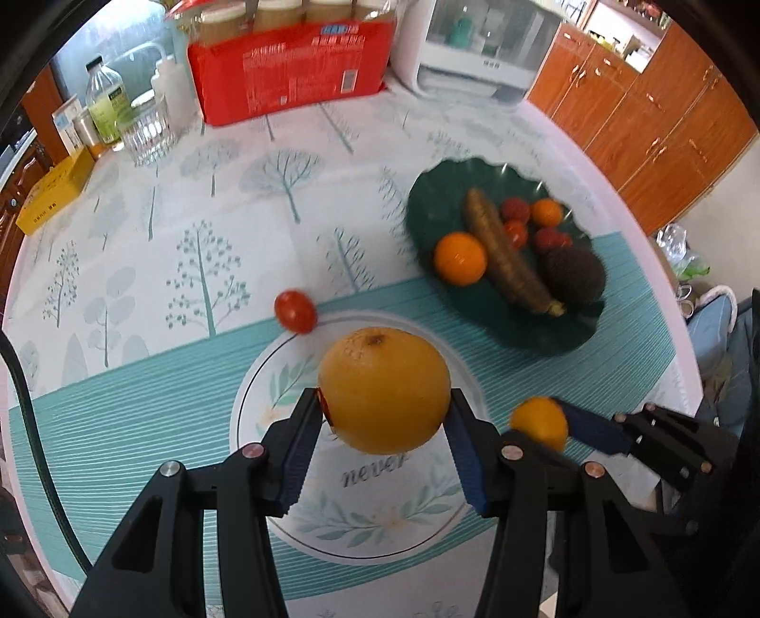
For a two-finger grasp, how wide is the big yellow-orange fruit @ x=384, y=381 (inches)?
1.9

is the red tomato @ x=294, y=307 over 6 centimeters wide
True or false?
false

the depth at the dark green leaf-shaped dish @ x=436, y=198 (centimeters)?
27.2

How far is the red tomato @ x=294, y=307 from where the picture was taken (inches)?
7.9

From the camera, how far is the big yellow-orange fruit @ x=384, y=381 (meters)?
0.095

